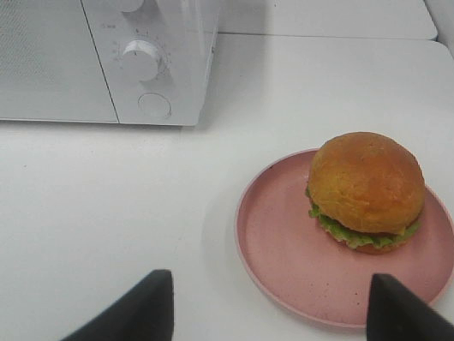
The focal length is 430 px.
Query: Horizontally in the photo, is the path from the round pink plate at (283,244) to the burger to the right or to the left?
Result: right
Query: Is the burger broader than 40 mm?
Result: Yes.
Query: quick one: in the image, would the round pink plate at (283,244) go down or up to get to the burger?
Result: up
